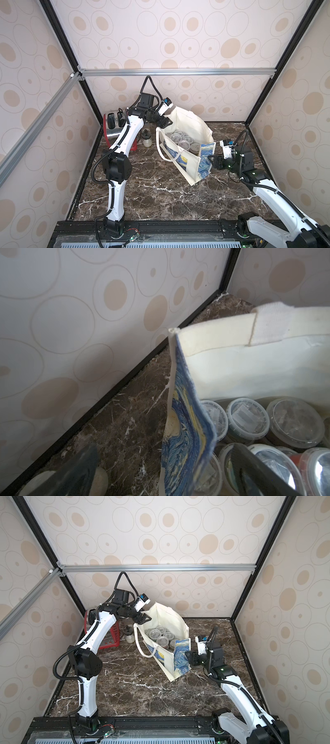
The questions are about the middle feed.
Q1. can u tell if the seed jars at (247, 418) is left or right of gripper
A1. right

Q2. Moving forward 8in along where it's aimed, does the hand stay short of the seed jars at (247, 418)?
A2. no

